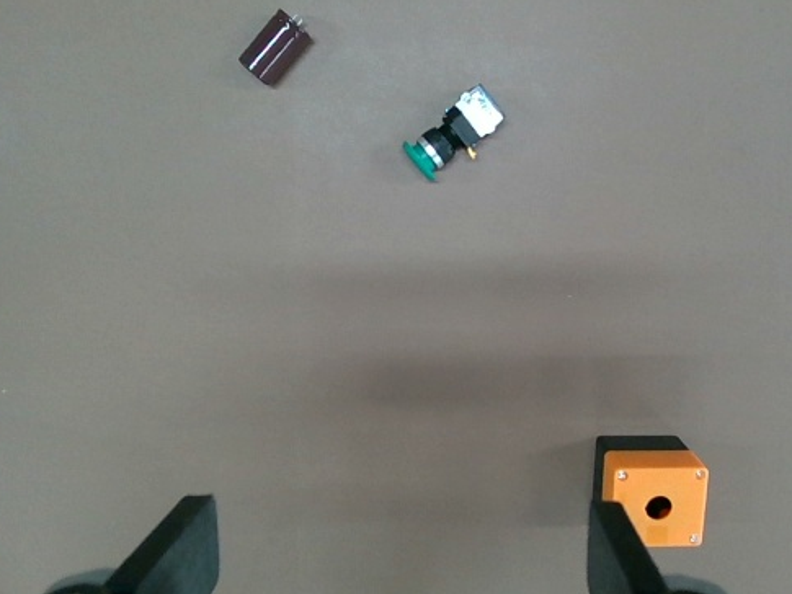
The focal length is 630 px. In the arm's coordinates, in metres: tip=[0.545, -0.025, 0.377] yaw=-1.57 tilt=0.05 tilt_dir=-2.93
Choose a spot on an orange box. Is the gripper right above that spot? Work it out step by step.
Orange box: at (657, 493)
Where the gripper would land: (428, 282)
Error right in the image ≈ 0.185 m
Error up in the image ≈ -0.170 m
Image right, in the arm's axes = (cos(yaw), sin(yaw)) = (cos(-1.57), sin(-1.57)) = (0.001, -1.000)
Image up, in the arm's axes = (-sin(yaw), cos(yaw)) = (1.000, 0.001)
Move = error right * image right + error up * image up = 0.185 * (0.001, -1.000) + (-0.170) * (1.000, 0.001) = (-0.170, -0.185) m
Goal = tip + move = (0.545, -0.025) + (-0.170, -0.185) = (0.375, -0.210) m
Distance to move = sqrt((-0.170)^2 + (-0.185)^2) = 0.251 m
Lined up (within 0.02 m)? 0.251 >= 0.02, so no
